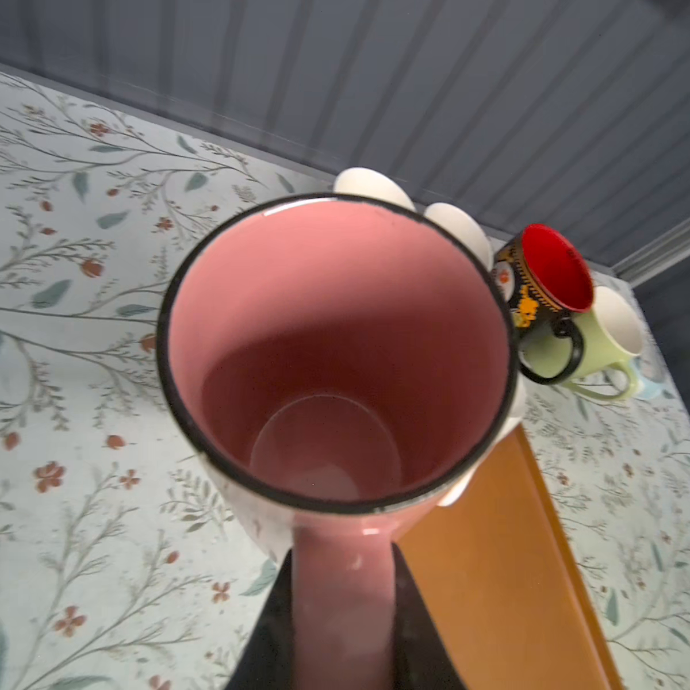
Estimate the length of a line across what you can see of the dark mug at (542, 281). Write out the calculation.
True size ≈ 15.3 cm
Edge pixels: (527, 227), (570, 374)
Apparent size = √((570 − 527)² + (374 − 227)²) = 153 px
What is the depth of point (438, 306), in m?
0.121
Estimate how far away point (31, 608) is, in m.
0.216
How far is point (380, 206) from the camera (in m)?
0.117
